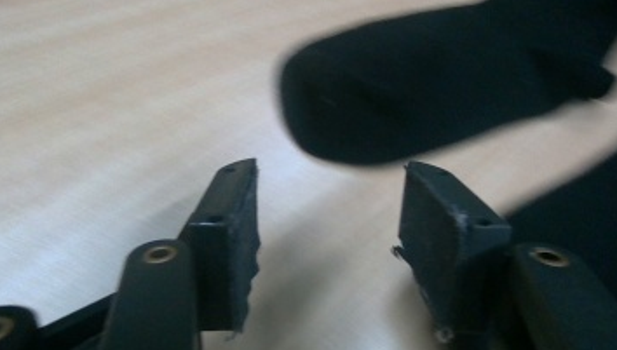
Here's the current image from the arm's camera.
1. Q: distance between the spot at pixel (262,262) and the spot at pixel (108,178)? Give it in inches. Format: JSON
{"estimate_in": 2.4}
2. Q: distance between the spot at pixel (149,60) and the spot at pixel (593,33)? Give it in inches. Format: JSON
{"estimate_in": 10.4}
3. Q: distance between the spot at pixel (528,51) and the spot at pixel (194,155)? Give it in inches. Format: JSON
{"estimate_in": 7.6}
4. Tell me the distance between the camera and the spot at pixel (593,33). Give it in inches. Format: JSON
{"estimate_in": 9.6}
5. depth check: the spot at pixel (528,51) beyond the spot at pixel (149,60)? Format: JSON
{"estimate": true}
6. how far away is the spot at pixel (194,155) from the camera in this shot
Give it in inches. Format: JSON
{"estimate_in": 5.4}
